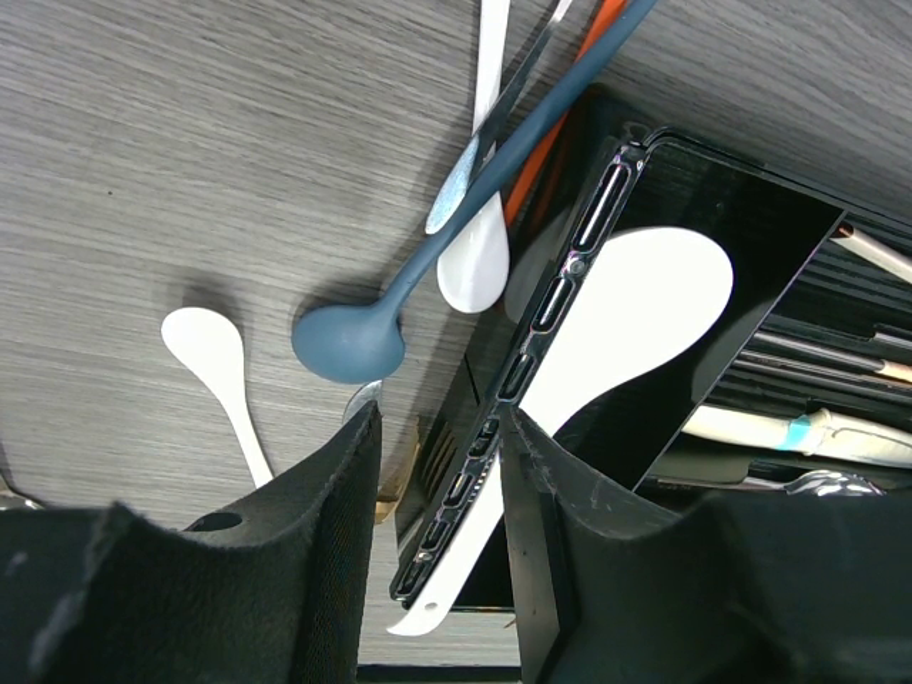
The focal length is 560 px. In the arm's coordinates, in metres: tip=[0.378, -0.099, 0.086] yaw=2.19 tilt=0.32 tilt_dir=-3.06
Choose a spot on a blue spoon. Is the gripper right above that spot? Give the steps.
Blue spoon: pixel (352, 345)
Where the gripper would land: (417, 298)
Error right in the picture: about -0.024 m
Error up in the picture: about -0.016 m
Picture right, in the arm's axes = (cos(yaw), sin(yaw)) = (cos(2.19), sin(2.19)) = (-0.580, 0.814)
Picture up, in the arm's axes = (-sin(yaw), cos(yaw)) = (-0.814, -0.580)
Move = error right * picture right + error up * picture up = -0.024 * (-0.580, 0.814) + (-0.016) * (-0.814, -0.580) = (0.027, -0.010) m
Target = tip + move = (0.378, -0.099) + (0.027, -0.010) = (0.405, -0.109) m
Distance to move = sqrt(0.027^2 + (-0.010)^2) = 0.029 m
Lined up (within 0.02 m)? 0.029 >= 0.02, so no
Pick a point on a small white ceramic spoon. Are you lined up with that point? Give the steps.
Small white ceramic spoon: pixel (204, 341)
Where the gripper would land: (417, 298)
Error right in the picture: about -0.076 m
Error up in the picture: about -0.011 m
Picture right, in the arm's axes = (cos(yaw), sin(yaw)) = (cos(2.19), sin(2.19)) = (-0.580, 0.814)
Picture up, in the arm's axes = (-sin(yaw), cos(yaw)) = (-0.814, -0.580)
Move = error right * picture right + error up * picture up = -0.076 * (-0.580, 0.814) + (-0.011) * (-0.814, -0.580) = (0.053, -0.055) m
Target = tip + move = (0.378, -0.099) + (0.053, -0.055) = (0.431, -0.154) m
Distance to move = sqrt(0.053^2 + (-0.055)^2) = 0.076 m
Lined up (within 0.02 m)? 0.076 >= 0.02, so no
